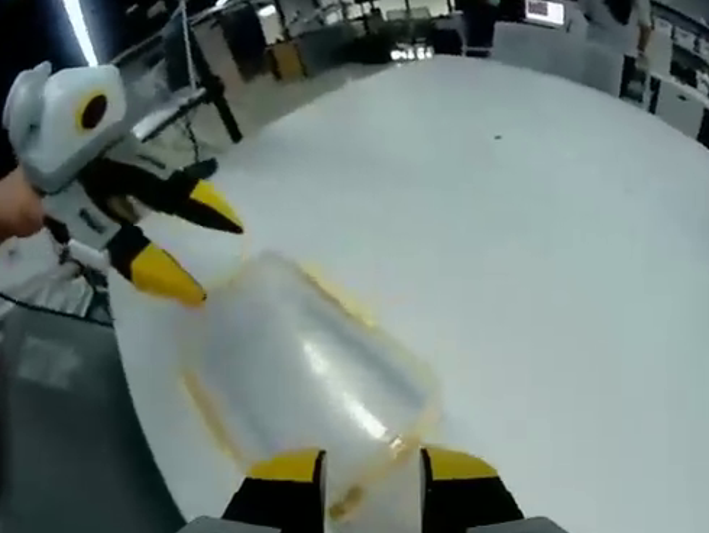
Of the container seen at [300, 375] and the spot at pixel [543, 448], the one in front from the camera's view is the spot at pixel [543, 448].
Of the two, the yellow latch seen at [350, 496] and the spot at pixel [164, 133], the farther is the spot at pixel [164, 133].
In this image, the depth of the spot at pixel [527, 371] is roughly 7.4in.
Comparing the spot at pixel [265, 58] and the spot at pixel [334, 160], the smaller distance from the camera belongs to the spot at pixel [334, 160].
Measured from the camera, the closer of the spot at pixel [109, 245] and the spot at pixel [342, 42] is the spot at pixel [109, 245].
